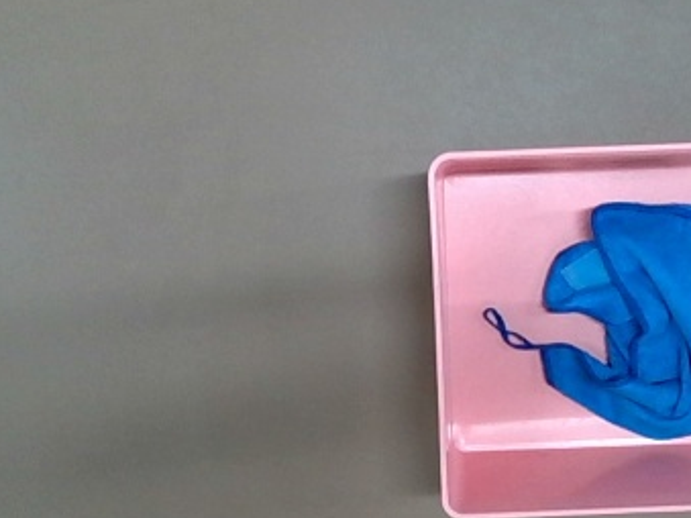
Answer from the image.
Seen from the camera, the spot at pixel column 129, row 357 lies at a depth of 0.628 meters.
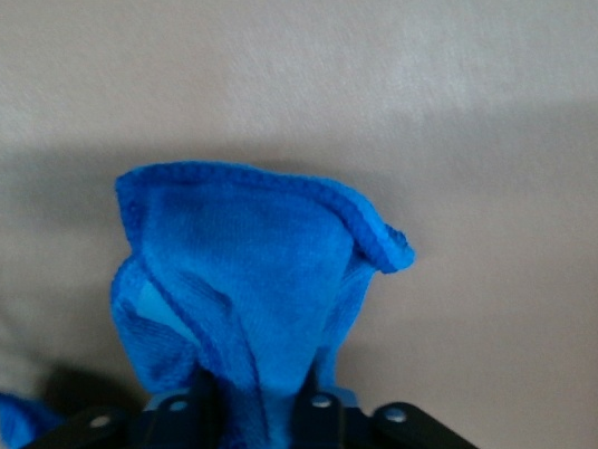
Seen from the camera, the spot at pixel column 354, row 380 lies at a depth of 0.163 meters.
